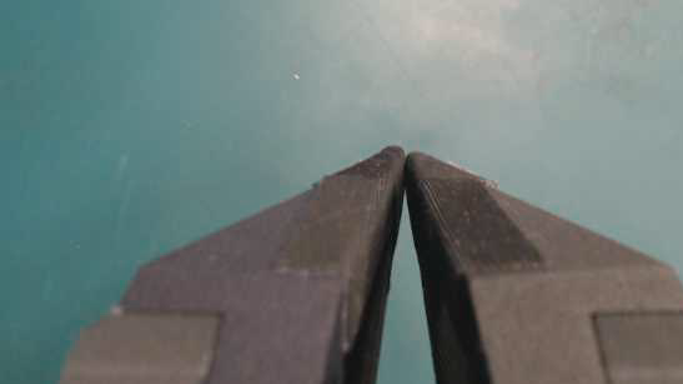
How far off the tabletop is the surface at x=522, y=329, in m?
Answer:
0.118m
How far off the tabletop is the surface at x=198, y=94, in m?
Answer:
0.000m
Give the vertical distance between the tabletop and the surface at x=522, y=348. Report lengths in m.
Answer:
0.119m
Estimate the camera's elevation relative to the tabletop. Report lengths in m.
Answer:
0.175m
